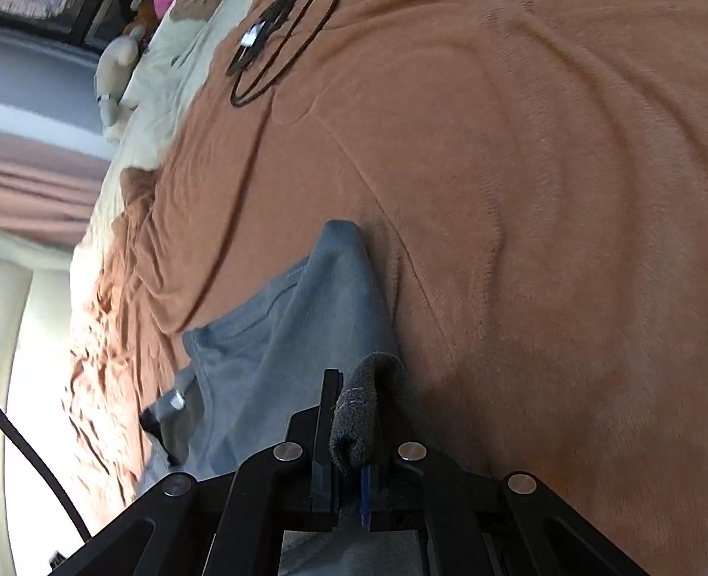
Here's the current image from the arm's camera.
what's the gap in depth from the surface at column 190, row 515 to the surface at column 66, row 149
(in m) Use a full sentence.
The depth of the surface at column 66, row 149 minus the depth of the surface at column 190, row 515 comes out to 1.110 metres.
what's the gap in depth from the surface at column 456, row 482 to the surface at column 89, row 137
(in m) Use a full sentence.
The depth of the surface at column 89, row 137 minus the depth of the surface at column 456, row 482 comes out to 1.123 metres.
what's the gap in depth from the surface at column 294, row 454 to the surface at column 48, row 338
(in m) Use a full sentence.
The depth of the surface at column 48, row 338 minus the depth of the surface at column 294, row 454 comes out to 1.092 metres.
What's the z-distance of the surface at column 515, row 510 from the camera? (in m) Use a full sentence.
The estimated depth of the surface at column 515, row 510 from the camera is 0.061 metres.
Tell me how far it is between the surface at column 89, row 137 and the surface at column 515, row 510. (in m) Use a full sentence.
The estimated distance from the surface at column 515, row 510 to the surface at column 89, row 137 is 1.745 metres.
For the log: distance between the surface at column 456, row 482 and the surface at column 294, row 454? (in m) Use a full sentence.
The actual distance between the surface at column 456, row 482 and the surface at column 294, row 454 is close to 0.037 metres.
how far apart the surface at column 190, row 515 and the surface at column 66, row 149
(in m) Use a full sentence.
The distance separating the surface at column 190, row 515 and the surface at column 66, row 149 is roughly 1.749 metres.
